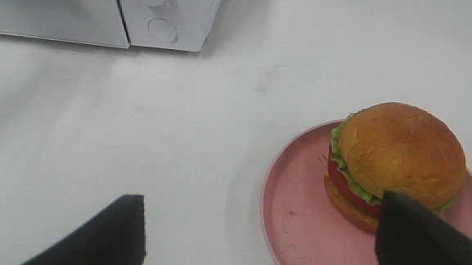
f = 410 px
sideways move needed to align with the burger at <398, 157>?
112mm right

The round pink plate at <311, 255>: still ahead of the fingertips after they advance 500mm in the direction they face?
No

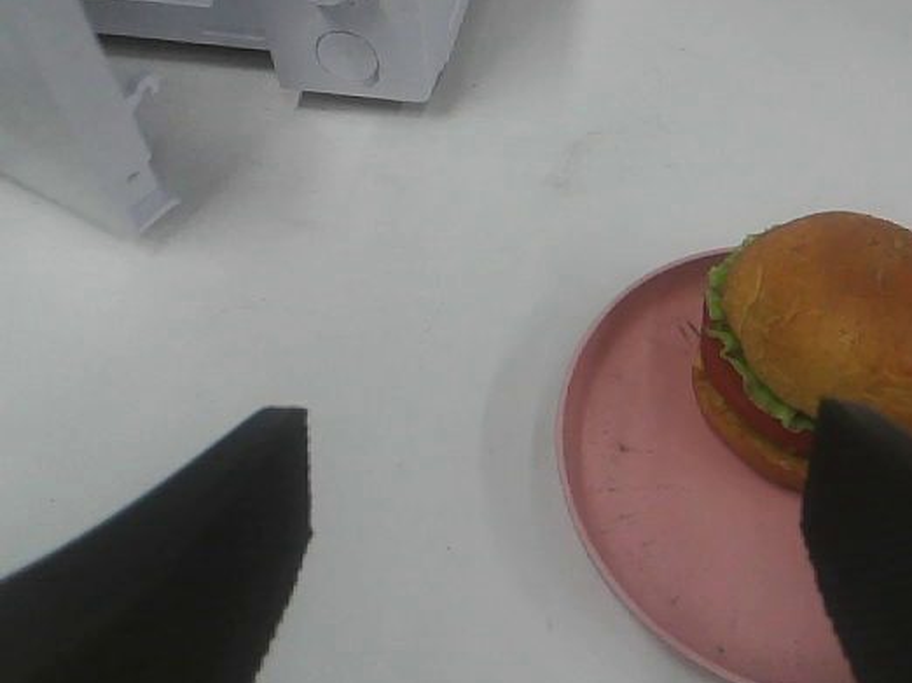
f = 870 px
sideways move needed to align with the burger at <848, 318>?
111mm right

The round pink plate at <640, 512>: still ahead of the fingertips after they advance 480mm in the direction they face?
No

